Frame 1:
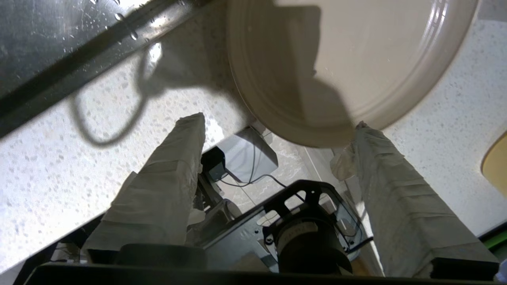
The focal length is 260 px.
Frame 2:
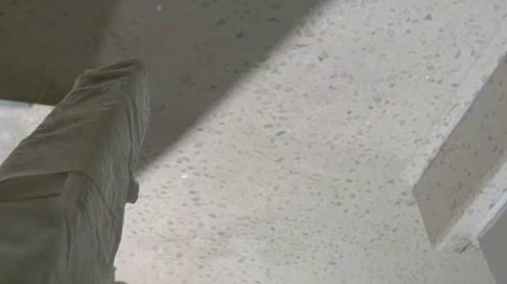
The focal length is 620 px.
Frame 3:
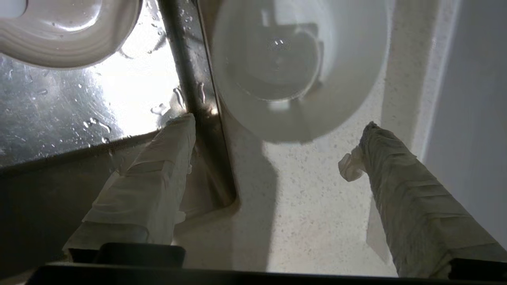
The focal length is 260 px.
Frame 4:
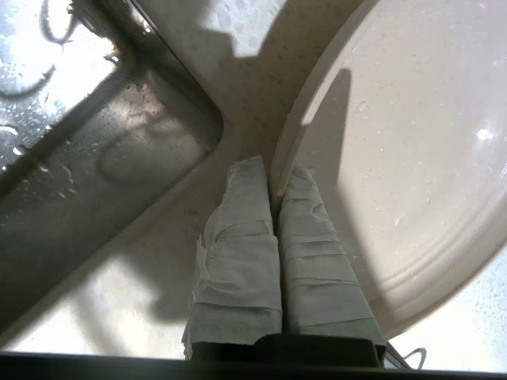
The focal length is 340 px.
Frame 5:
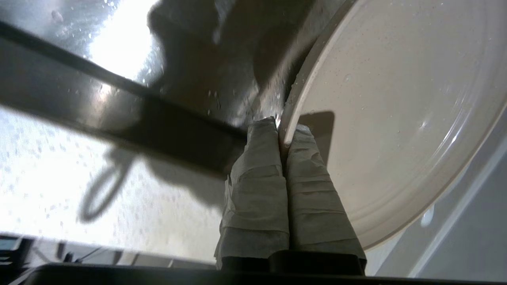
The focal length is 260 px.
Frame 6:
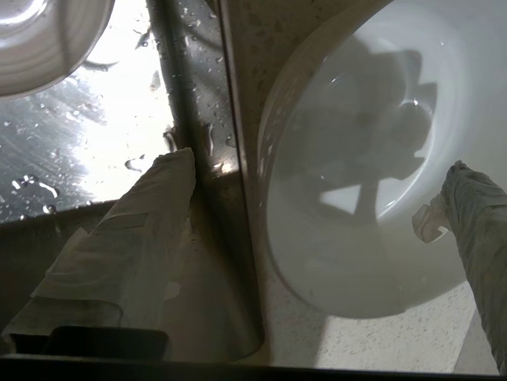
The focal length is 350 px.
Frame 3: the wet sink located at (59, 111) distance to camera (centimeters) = 34.3
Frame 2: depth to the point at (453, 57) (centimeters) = 26.7
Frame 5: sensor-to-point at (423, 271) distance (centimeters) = 38.5
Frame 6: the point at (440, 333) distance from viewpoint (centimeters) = 25.0
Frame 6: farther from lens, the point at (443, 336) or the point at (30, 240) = point at (30, 240)
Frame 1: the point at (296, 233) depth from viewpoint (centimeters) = 32.3
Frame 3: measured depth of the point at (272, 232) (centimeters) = 28.2
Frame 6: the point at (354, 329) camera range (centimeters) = 21.6
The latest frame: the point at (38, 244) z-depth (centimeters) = 34.3
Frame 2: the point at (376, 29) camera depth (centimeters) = 25.3
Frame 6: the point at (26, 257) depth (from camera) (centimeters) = 34.0
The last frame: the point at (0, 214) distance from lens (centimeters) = 33.1
